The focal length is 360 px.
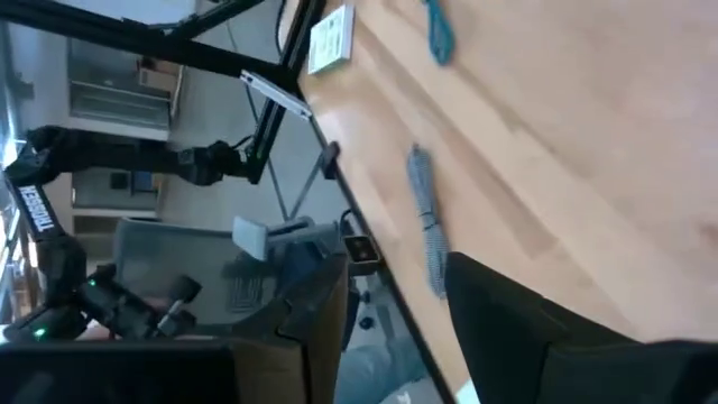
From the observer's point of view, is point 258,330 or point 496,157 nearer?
point 258,330

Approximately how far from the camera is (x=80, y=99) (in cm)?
478.0

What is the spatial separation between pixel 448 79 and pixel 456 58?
2.1 cm

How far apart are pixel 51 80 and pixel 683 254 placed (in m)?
5.993

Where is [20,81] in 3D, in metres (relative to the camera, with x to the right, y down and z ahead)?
(-4.023, -1.465, 4.285)

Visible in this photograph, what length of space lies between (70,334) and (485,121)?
0.621m

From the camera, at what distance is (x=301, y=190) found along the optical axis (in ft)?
8.639

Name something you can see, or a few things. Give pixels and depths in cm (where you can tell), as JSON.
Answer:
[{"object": "teal cord", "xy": [438, 28]}, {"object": "packet", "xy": [331, 39], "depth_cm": 57.8}, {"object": "grey cord", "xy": [425, 213]}]

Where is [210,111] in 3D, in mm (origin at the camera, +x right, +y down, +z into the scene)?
(-1900, -1182, 4595)

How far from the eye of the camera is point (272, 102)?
776mm

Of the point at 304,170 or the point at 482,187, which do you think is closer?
the point at 482,187

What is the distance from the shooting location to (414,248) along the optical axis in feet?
1.383

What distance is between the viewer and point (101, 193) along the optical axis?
4.877m

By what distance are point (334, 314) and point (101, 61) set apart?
6.099 m

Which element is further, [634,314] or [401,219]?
[401,219]

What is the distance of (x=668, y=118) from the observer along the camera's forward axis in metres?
0.231

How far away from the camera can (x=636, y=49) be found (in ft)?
0.808

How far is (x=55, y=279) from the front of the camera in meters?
0.516
